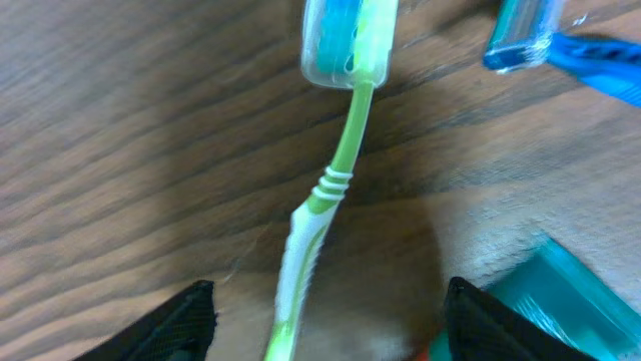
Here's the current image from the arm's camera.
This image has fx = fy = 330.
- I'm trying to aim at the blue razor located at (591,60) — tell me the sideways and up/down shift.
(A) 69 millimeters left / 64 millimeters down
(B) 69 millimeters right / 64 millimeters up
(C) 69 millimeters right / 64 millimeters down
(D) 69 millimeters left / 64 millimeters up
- (B) 69 millimeters right / 64 millimeters up
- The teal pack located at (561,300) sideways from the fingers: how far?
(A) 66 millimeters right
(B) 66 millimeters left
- (A) 66 millimeters right
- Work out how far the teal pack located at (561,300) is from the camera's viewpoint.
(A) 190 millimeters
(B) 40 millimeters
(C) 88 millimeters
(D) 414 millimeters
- (C) 88 millimeters
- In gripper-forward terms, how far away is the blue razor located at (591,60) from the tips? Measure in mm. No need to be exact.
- 17 millimeters
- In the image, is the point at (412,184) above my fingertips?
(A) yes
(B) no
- (A) yes
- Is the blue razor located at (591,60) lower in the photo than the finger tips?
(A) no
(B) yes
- (A) no
